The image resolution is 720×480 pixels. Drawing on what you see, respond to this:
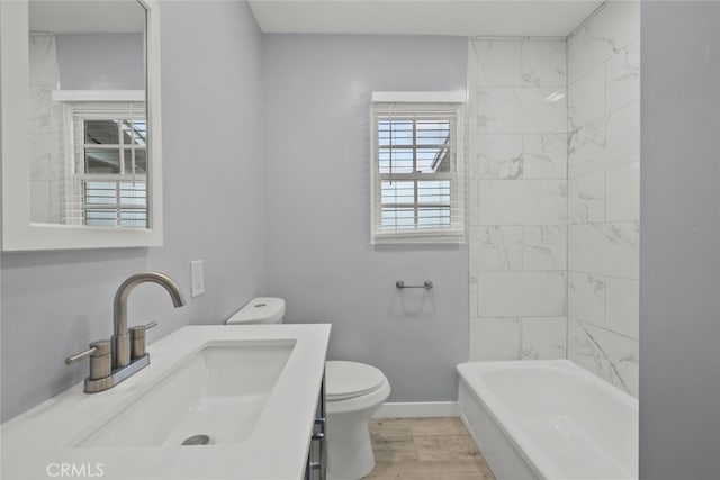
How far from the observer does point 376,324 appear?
2312 millimetres

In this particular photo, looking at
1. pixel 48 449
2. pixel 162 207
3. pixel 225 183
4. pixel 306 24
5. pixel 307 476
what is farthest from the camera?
pixel 306 24

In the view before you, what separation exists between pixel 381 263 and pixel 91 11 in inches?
72.1

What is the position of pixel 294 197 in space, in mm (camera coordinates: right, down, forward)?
(-434, -282, 2303)

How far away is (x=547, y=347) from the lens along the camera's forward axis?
2369 mm

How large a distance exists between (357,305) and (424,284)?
466mm

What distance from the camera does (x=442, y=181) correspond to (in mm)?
2316

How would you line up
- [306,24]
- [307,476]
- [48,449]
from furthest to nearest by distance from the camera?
1. [306,24]
2. [307,476]
3. [48,449]

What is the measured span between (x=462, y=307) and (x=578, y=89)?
1.58 meters

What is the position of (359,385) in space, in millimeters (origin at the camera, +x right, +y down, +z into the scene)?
(-3, 722, 1735)

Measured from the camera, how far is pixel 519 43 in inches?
91.4

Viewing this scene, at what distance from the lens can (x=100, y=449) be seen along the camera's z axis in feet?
1.73

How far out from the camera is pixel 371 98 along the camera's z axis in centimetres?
228

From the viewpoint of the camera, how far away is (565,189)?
234 centimetres

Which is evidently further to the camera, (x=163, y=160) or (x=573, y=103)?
(x=573, y=103)

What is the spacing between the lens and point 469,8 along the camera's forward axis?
6.72ft

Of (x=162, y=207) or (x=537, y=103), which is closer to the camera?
(x=162, y=207)

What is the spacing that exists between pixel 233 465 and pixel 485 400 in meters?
1.69

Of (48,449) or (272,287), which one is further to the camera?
(272,287)

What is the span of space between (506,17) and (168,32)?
1.95m

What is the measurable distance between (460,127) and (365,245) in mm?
1005

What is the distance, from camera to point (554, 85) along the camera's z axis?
2.33m

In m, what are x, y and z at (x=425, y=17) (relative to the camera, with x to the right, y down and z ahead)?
(0.40, -1.36, 2.13)
